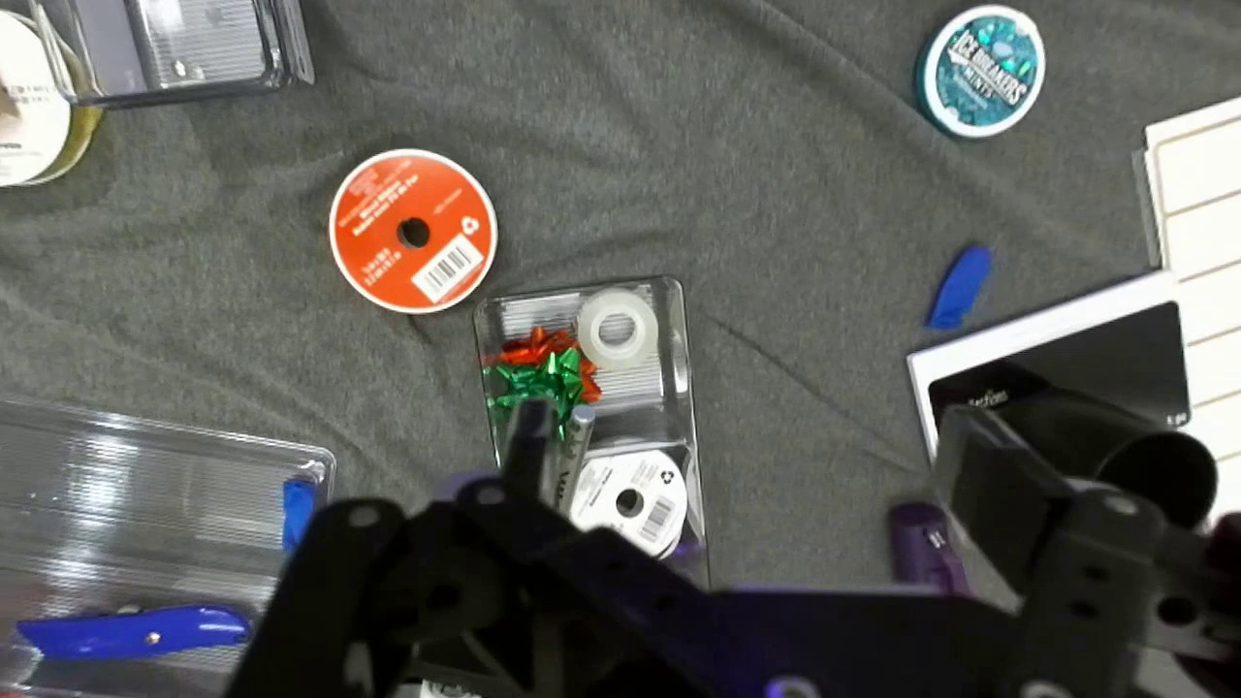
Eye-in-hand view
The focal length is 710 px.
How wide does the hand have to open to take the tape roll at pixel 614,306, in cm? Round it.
5 cm
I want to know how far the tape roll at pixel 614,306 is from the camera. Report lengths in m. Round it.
0.47 m
